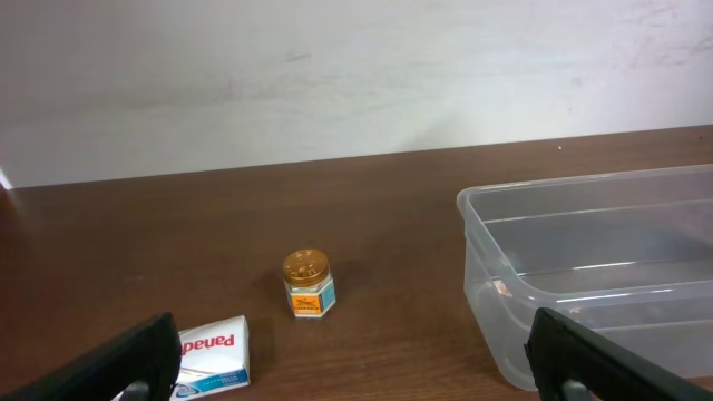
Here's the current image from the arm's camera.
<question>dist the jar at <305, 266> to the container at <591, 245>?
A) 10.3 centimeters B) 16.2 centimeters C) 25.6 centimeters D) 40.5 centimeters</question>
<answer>C)</answer>
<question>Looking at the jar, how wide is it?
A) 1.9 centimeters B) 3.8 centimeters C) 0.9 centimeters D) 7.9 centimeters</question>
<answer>B)</answer>
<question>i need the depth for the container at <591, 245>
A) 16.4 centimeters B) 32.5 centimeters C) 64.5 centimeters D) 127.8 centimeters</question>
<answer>B)</answer>
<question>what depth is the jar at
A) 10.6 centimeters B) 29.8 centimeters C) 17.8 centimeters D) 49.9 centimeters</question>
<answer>B)</answer>
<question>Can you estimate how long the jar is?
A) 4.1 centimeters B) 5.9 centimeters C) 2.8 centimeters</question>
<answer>B)</answer>
